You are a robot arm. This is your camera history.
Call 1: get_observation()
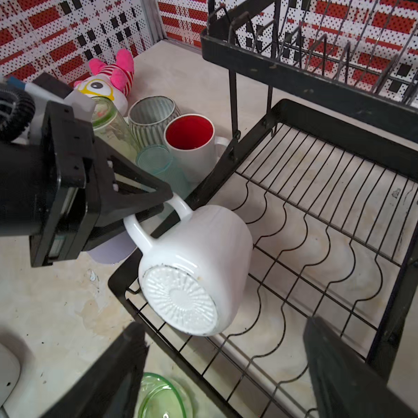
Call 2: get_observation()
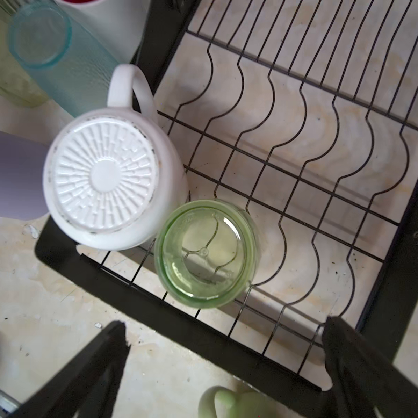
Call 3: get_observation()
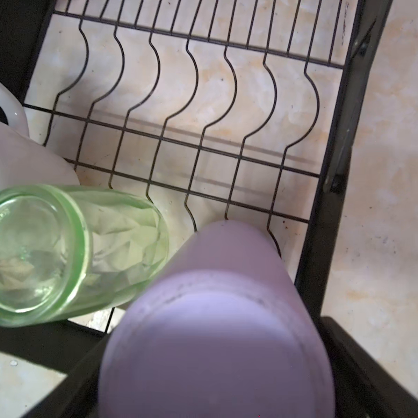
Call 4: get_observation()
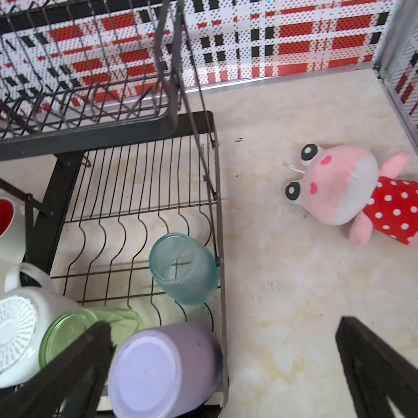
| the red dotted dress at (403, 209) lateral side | right |
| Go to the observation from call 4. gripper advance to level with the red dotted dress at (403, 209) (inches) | 8 |
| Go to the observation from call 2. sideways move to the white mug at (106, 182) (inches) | left 3 |
